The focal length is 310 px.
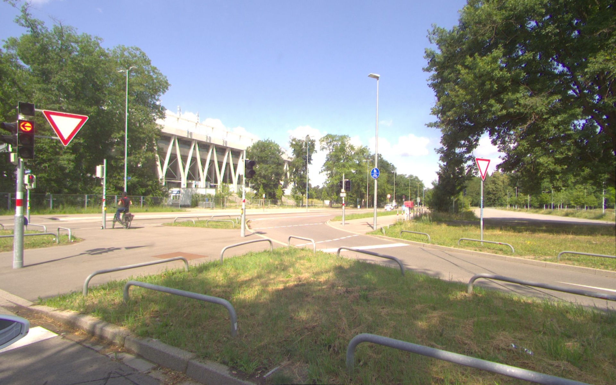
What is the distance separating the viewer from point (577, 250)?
9943 millimetres

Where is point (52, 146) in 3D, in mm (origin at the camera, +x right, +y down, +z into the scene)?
(-30042, -5862, 36941)

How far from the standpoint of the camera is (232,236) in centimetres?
1283

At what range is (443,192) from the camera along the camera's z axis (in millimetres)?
31752

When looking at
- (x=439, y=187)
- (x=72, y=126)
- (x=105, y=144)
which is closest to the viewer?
(x=72, y=126)

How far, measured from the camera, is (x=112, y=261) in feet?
25.0

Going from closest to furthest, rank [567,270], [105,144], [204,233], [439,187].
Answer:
[567,270] < [204,233] < [439,187] < [105,144]

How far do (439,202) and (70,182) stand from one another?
42.9 m

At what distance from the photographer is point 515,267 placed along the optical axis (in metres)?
8.00

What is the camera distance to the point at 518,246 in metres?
10.9

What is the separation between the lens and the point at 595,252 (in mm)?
9620

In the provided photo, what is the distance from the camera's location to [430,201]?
35.5m

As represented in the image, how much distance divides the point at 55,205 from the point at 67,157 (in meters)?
5.47

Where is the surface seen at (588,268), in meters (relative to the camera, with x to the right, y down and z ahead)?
(6.76, 1.63, 7.60)

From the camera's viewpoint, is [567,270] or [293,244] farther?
[293,244]

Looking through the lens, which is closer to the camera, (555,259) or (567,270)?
(567,270)

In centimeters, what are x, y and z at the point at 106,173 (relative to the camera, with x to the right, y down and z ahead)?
(-1049, -124, 1636)

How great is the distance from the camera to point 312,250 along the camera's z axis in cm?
871

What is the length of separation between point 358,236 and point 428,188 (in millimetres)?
23764

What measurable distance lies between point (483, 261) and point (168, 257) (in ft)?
28.3

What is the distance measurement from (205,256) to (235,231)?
6.85 m

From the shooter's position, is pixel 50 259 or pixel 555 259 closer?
pixel 50 259

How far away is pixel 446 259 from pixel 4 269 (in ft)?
34.8
